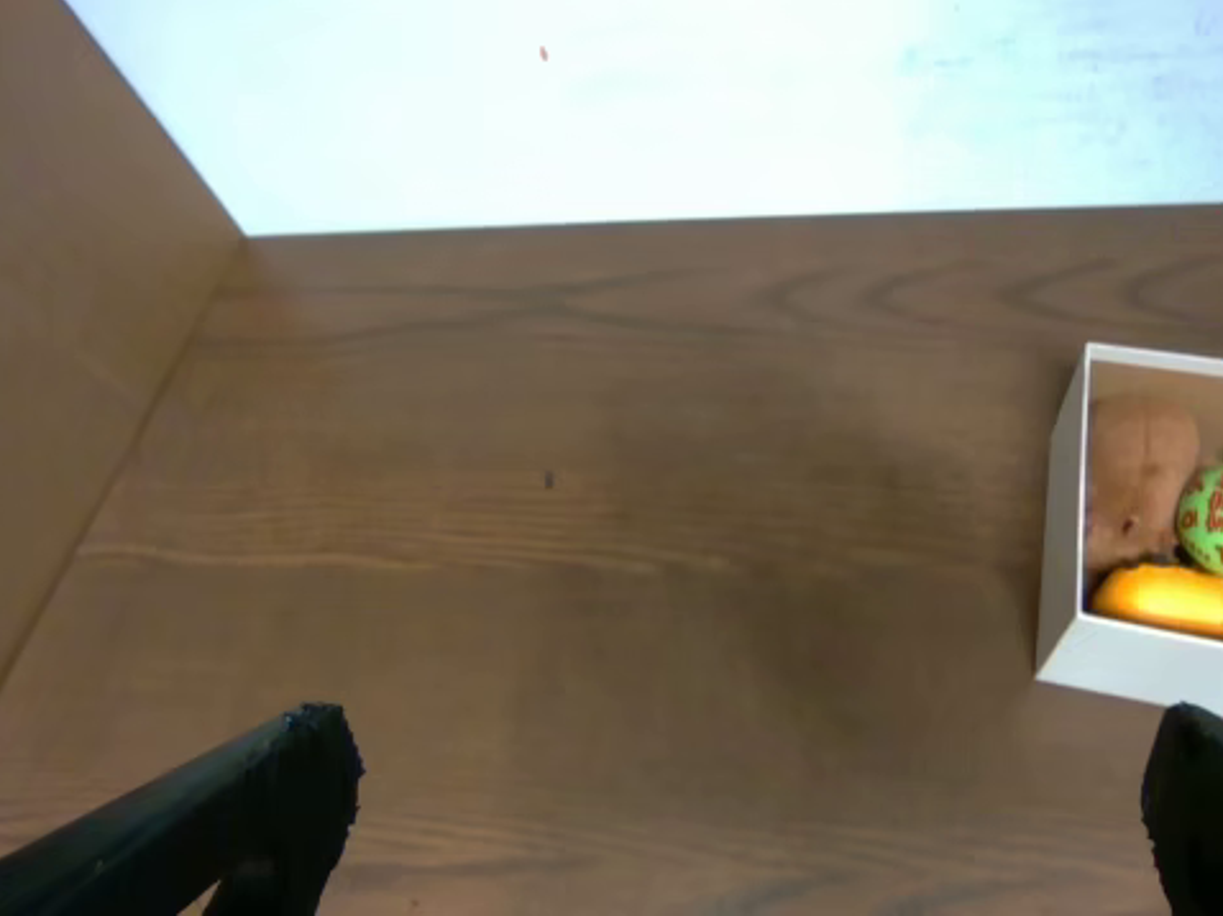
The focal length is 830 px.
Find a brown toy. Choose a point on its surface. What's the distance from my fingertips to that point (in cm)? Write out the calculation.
Where the fingertips would meet: pixel (725, 750), depth ≈ 9.5 cm
Brown toy: pixel (1142, 428), depth ≈ 49.1 cm
Forward = object depth − fingertip depth = 49.1 − 9.5 = 39.6 cm
Right of the fingertips ≈ 24.3 cm
Down from the fingertips ≈ -5.0 cm
Total distance = √(forward² + right² + down²) = √(39.6² + 24.3² + (-5.0)²) = 46.7 cm
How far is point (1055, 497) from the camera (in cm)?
53.4
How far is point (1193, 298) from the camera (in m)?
0.652
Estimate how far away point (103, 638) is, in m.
0.585
